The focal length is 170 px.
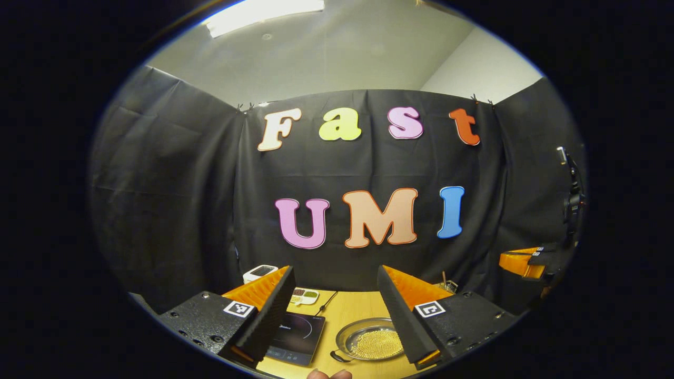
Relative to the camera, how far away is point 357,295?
0.752 meters

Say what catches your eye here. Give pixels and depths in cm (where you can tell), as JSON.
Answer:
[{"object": "pot", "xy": [372, 340]}, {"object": "wooden table", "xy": [350, 310], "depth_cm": 60.0}]

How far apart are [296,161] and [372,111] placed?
1.681 feet

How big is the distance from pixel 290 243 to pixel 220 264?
0.536 meters

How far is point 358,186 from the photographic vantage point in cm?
78.3

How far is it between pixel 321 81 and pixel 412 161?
2.002 metres

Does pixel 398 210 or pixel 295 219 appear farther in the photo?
pixel 295 219

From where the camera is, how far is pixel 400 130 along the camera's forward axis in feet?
2.499

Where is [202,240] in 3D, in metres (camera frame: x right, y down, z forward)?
(-0.767, 0.307, 0.687)

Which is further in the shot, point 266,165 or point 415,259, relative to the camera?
point 266,165

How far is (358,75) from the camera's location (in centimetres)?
170.2

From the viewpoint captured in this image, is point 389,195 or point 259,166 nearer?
point 389,195

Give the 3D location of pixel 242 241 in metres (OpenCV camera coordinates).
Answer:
(-0.609, 0.357, 0.908)

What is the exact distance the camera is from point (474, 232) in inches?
25.80

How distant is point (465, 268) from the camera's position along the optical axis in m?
0.666

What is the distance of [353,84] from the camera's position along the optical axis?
1.886m

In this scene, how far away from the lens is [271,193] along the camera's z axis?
881mm

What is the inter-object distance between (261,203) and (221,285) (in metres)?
0.700
